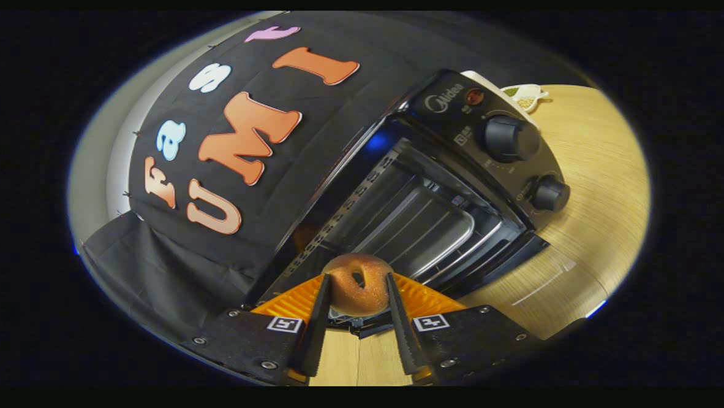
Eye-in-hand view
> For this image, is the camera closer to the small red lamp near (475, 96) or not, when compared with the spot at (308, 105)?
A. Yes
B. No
A.
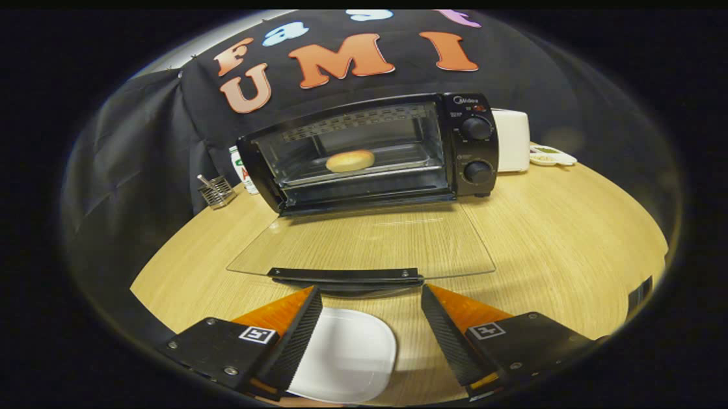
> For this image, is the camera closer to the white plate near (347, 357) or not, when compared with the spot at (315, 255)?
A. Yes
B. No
A.
